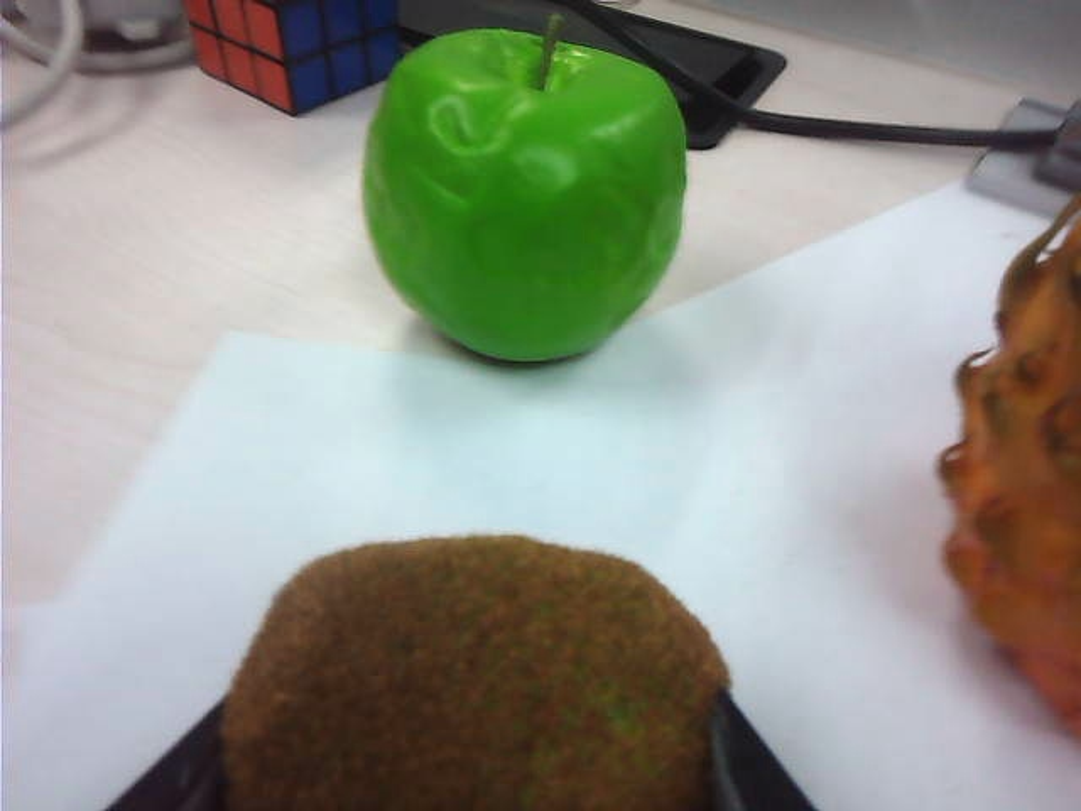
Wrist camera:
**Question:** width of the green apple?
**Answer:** About 2.8 inches

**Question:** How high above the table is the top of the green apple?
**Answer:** About 2.7 inches

